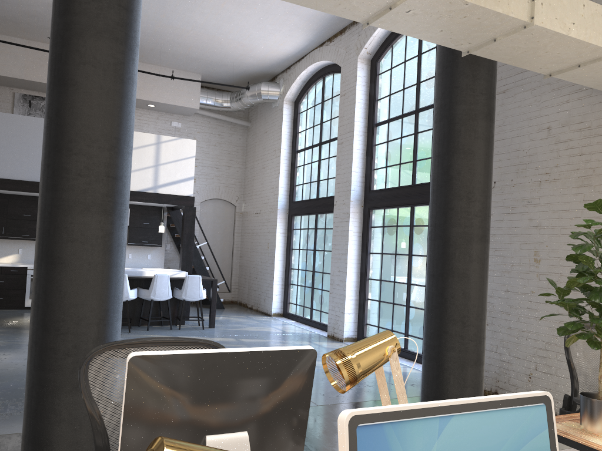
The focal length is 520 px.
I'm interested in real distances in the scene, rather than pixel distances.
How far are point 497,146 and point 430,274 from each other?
2121mm

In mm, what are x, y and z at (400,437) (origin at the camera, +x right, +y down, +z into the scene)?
(165, 340, 869)

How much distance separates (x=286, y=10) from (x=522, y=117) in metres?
4.72

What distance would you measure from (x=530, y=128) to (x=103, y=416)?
5.02 m

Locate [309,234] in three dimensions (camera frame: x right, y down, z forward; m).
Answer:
(0.17, 0.01, 10.59)

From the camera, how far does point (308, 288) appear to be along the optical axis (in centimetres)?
1046

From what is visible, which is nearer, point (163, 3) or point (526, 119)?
point (526, 119)

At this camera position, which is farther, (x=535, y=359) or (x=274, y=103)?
(x=274, y=103)

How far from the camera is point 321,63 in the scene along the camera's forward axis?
398 inches

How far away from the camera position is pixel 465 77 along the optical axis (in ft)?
14.6

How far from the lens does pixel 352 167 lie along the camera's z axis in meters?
8.62

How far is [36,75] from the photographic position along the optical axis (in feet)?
34.8

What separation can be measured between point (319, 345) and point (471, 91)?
4.87 metres

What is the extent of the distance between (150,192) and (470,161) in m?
6.79

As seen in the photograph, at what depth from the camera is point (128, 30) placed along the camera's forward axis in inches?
127

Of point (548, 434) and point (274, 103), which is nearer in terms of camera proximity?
point (548, 434)

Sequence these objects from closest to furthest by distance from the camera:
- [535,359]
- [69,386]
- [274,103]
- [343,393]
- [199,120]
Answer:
1. [343,393]
2. [69,386]
3. [535,359]
4. [274,103]
5. [199,120]

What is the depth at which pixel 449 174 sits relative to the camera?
14.6 ft

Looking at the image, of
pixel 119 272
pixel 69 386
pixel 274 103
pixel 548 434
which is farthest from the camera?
pixel 274 103

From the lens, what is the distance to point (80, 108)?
3.06 m

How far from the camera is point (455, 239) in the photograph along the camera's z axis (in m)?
4.41

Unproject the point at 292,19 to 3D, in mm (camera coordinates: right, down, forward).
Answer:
(-146, -3680, 8935)

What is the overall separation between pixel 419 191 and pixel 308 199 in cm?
355
